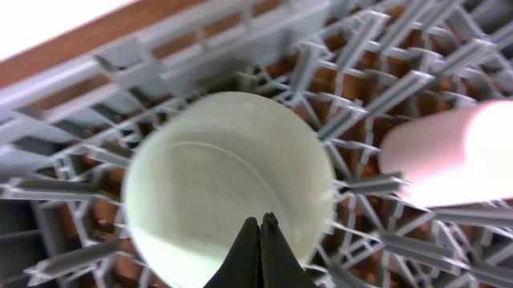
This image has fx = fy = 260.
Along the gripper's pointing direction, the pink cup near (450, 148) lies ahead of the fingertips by 77 mm.
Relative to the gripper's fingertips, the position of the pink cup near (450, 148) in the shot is higher.
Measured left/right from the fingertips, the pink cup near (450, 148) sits 124 mm right.
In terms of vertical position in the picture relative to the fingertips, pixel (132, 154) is further up.
